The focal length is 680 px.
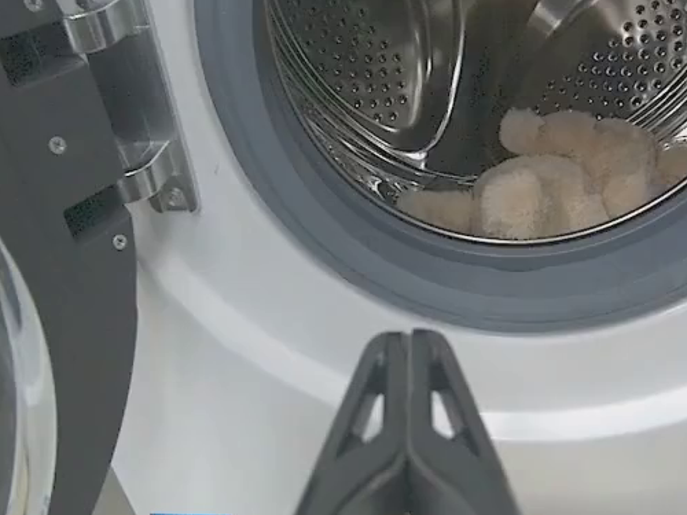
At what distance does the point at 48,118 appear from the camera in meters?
0.30

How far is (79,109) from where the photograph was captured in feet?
1.03

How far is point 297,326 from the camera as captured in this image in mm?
436

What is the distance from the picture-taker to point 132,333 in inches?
14.44

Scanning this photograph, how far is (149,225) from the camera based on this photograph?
0.41 m

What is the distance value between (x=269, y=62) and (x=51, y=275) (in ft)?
0.49

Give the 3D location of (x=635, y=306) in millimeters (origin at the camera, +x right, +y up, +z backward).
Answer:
(175, -30, -387)

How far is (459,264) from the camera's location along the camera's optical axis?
44.5cm

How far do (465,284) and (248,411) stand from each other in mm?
170

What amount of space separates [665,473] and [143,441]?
36.8 cm

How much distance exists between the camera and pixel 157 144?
1.218ft

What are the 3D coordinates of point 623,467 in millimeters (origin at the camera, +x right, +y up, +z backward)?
(191, -145, -433)

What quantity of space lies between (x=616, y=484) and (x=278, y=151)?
12.56 inches

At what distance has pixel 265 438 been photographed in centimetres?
47.0

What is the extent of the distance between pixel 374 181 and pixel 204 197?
0.13m

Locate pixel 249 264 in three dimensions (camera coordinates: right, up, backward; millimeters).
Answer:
(-57, -5, -415)

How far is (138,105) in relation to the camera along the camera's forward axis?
1.194ft
